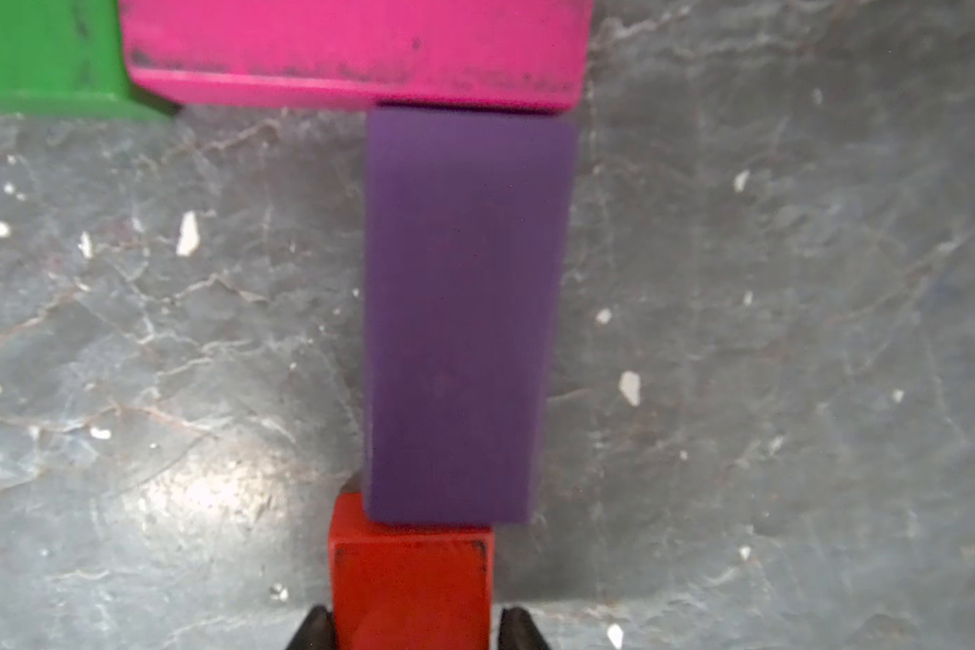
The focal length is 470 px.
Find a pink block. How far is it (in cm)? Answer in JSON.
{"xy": [362, 22], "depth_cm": 6.0}
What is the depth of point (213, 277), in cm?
8.3
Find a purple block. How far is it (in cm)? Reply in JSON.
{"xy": [470, 177], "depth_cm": 6.6}
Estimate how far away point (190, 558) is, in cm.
9.8
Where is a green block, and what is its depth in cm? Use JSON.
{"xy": [1, 8], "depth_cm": 5.9}
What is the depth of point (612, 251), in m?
0.084
